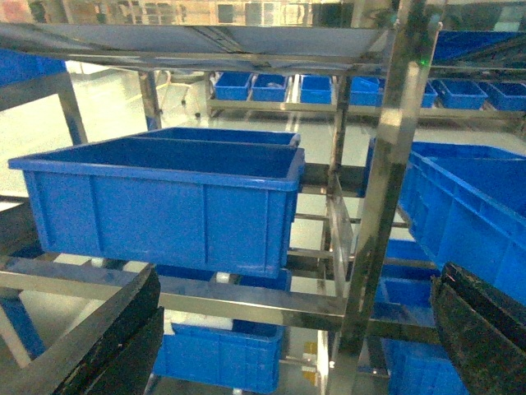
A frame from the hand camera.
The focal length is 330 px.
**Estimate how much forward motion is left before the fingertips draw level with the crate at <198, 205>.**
36.6 cm more.

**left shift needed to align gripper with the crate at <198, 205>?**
Yes.

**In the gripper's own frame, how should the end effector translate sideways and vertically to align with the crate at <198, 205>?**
It's 11.8 cm to the left and 19.0 cm down.

